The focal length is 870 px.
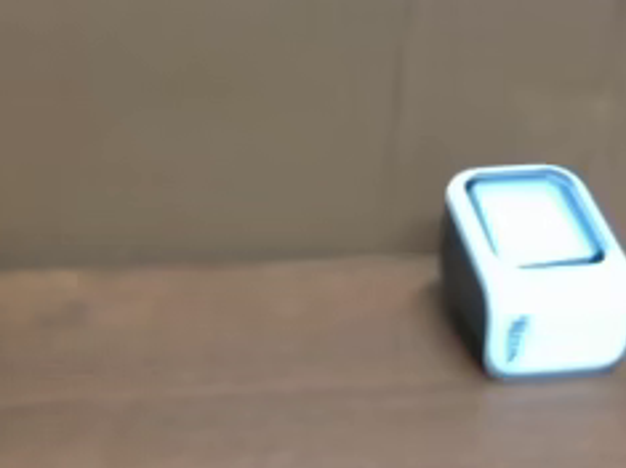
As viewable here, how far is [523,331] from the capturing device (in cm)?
54.1

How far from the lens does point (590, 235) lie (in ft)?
1.883

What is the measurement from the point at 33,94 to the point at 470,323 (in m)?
0.337

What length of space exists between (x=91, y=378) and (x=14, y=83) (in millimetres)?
221

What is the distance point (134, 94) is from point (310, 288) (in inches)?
7.42

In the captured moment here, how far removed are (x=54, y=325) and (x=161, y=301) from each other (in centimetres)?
7.9

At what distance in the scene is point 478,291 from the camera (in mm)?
553

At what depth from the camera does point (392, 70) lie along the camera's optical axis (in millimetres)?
636

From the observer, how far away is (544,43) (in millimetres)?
645

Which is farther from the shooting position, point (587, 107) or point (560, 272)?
point (587, 107)

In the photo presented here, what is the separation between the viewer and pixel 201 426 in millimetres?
492

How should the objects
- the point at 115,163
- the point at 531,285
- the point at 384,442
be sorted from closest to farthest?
the point at 384,442
the point at 531,285
the point at 115,163

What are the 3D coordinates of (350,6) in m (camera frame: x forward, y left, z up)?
(0.611, -0.022, 0.153)

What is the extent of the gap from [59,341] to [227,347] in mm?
113

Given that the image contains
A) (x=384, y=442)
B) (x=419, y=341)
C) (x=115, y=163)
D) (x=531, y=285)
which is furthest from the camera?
(x=115, y=163)

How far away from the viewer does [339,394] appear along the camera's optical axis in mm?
529

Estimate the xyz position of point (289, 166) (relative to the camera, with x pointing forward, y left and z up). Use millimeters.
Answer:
(654, 21, 49)

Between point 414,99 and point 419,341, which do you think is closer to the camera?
point 419,341

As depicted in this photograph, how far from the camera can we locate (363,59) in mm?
629

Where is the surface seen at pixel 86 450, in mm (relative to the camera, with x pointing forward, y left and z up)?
(467, 128, -122)

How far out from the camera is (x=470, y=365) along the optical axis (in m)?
0.564

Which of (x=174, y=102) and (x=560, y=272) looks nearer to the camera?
(x=560, y=272)

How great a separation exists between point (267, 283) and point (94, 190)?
147mm
